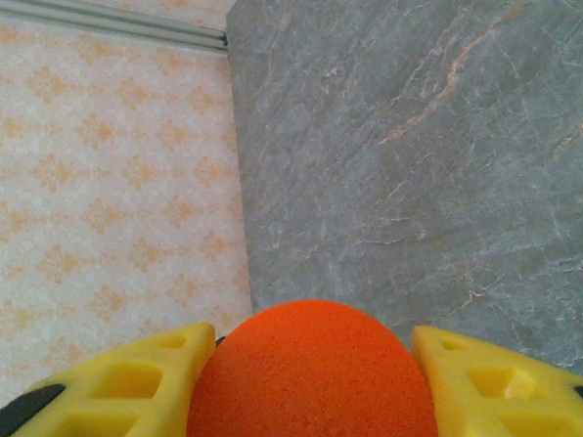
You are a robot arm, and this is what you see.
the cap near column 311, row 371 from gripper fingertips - 0.8 in
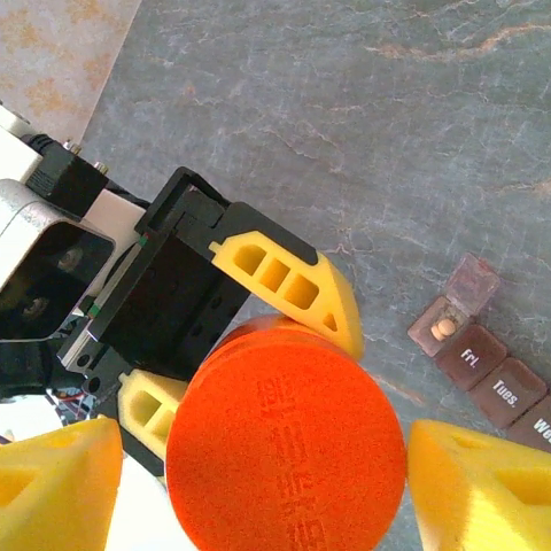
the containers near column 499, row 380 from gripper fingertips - 9.1 in
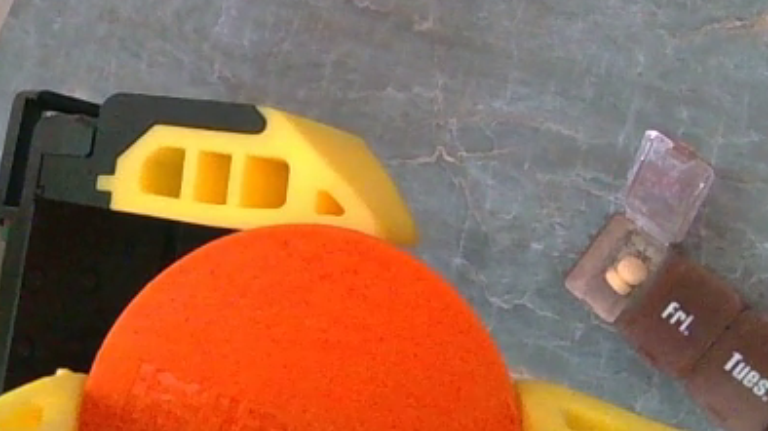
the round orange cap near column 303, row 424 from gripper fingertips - 0.5 in
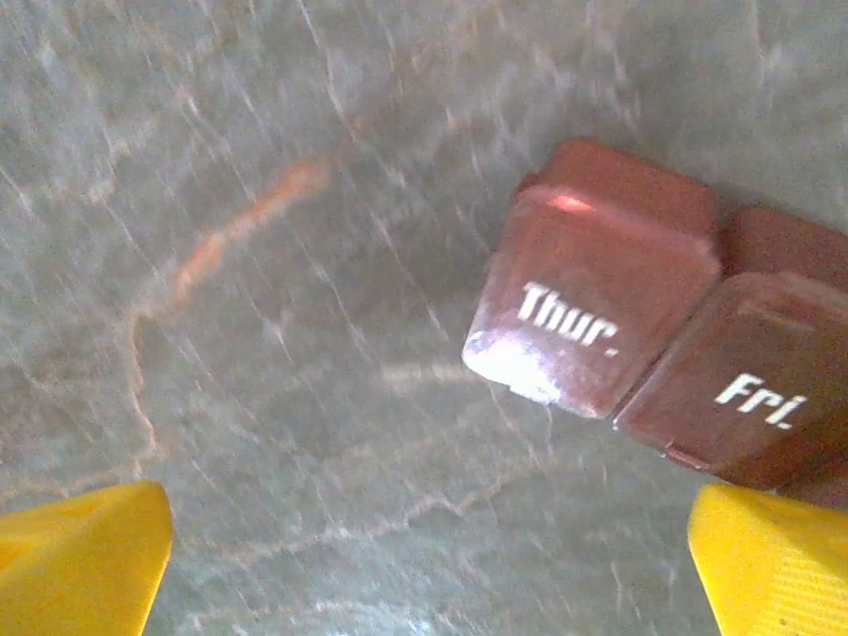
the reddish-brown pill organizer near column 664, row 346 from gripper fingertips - 1.9 in
